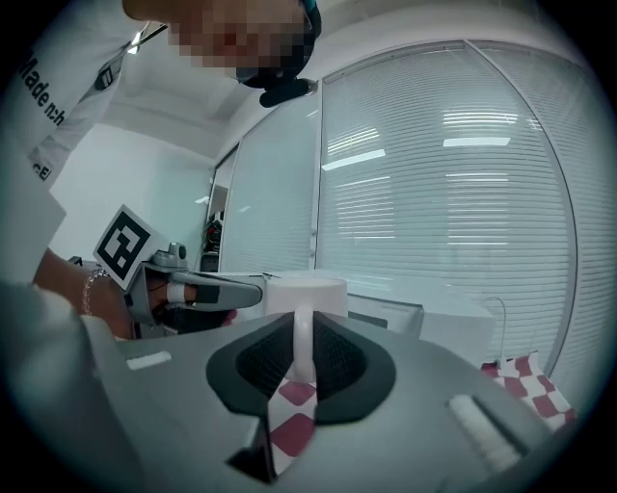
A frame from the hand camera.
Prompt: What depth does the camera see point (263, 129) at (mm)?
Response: 1263 mm

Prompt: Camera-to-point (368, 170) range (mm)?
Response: 618 mm

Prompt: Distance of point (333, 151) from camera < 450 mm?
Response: no

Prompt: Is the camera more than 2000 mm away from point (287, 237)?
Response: no

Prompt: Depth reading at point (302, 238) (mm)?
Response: 820 mm

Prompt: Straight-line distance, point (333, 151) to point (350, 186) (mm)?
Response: 268 mm

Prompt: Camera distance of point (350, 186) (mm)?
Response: 671 mm

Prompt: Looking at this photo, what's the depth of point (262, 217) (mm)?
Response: 1063 mm

